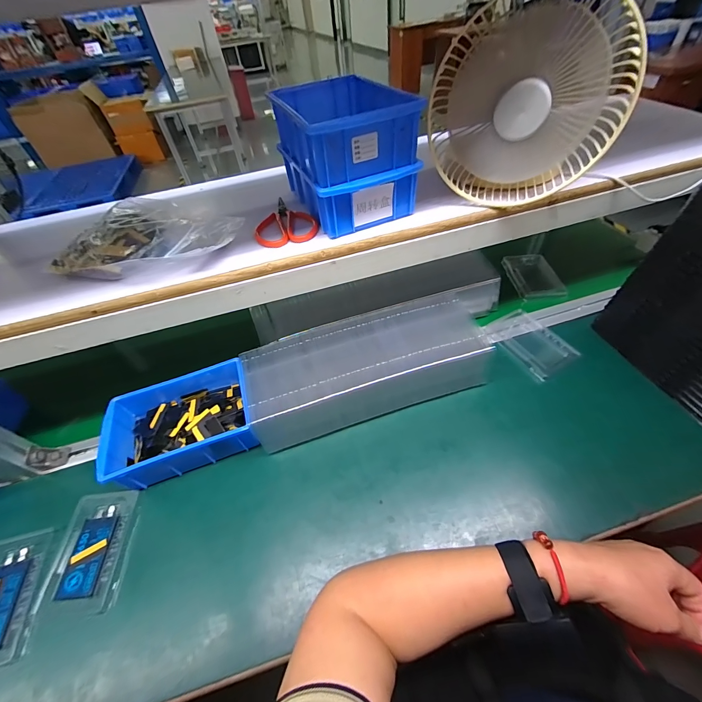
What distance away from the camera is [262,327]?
52.0cm

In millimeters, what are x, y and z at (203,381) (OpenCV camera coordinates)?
(-244, 51, 534)

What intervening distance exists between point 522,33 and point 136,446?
0.691 meters

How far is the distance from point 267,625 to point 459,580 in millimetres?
210

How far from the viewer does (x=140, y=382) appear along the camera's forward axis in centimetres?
80.4

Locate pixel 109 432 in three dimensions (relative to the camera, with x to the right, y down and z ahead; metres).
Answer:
(-0.327, 0.110, 0.439)

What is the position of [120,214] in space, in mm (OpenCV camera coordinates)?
(-286, -169, 401)

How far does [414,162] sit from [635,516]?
1.627ft

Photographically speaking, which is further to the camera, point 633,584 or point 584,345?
point 584,345

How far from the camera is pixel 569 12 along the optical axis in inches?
12.38

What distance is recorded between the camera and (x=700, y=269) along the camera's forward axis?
15.97 inches

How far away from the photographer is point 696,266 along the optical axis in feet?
1.339

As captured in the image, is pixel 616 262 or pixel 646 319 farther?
pixel 616 262

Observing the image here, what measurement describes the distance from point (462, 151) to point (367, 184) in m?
0.143

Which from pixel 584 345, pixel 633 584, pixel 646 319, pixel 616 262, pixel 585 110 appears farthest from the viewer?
pixel 616 262

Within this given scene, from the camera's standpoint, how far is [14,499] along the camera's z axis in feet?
1.530

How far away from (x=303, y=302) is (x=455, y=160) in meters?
0.303

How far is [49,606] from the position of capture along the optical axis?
0.366 meters

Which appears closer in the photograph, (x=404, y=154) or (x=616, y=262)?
(x=404, y=154)

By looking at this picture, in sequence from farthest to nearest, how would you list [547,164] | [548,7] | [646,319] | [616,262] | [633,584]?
[616,262] → [646,319] → [547,164] → [548,7] → [633,584]

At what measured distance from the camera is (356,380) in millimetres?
427

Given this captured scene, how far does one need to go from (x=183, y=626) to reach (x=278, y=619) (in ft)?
0.339

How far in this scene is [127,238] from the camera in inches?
16.13
